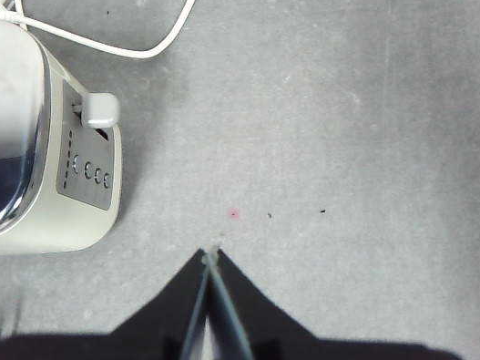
The alignment correction needed for the button in the end effector's frame is 0.086 m left and 0.008 m up.
